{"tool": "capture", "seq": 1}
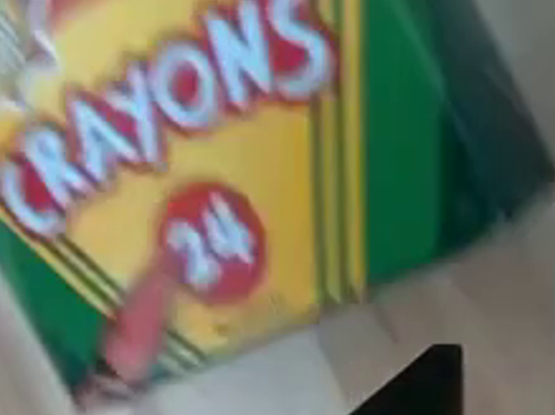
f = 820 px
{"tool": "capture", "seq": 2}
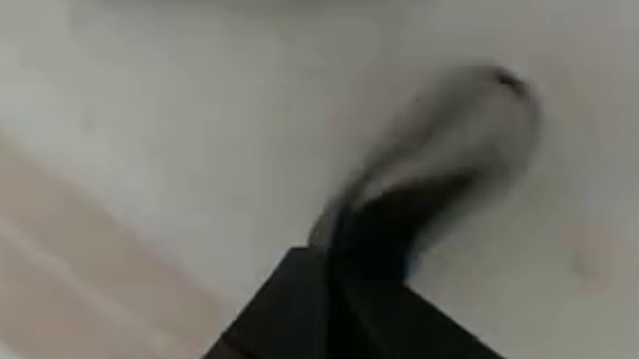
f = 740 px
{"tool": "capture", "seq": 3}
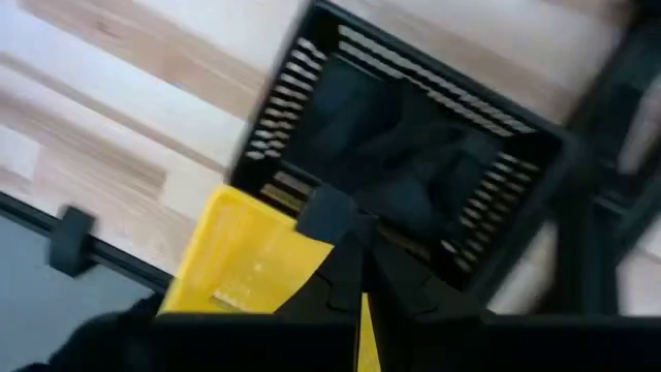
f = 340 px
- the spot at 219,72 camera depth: 0.232 metres
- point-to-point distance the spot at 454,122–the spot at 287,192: 0.118 metres
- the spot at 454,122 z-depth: 0.218 metres
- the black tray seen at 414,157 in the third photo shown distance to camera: 0.224 metres
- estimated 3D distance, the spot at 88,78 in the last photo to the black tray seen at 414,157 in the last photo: 0.240 metres
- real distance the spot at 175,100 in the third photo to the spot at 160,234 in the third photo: 0.105 metres
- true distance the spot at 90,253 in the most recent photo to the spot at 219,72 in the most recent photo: 0.186 metres
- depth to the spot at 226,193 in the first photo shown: 0.106 metres
